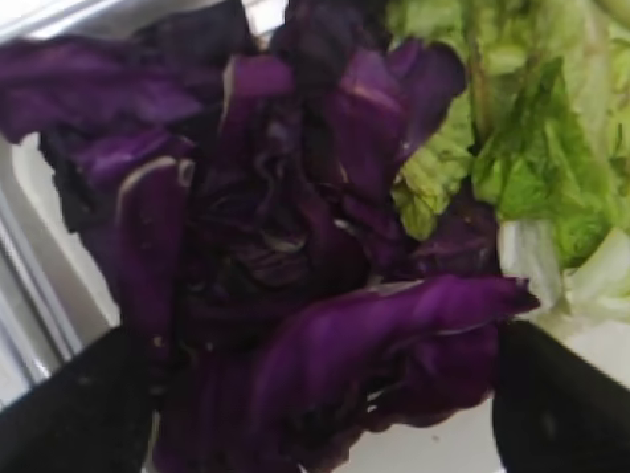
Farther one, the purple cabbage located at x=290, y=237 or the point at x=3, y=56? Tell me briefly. the purple cabbage located at x=290, y=237
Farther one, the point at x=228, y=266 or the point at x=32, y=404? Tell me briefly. the point at x=228, y=266
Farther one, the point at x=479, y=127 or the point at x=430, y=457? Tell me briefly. the point at x=430, y=457
